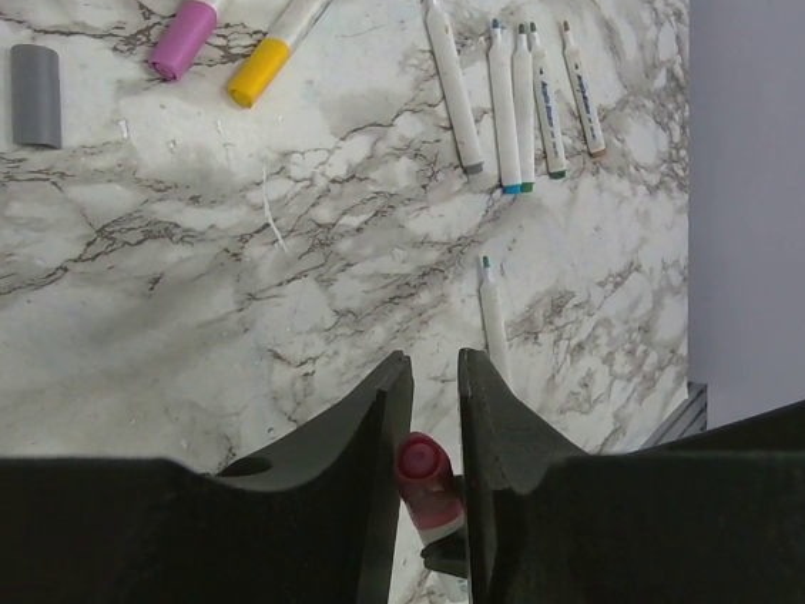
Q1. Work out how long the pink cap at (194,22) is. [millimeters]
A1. around 32 mm

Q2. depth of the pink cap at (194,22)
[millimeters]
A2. around 207 mm

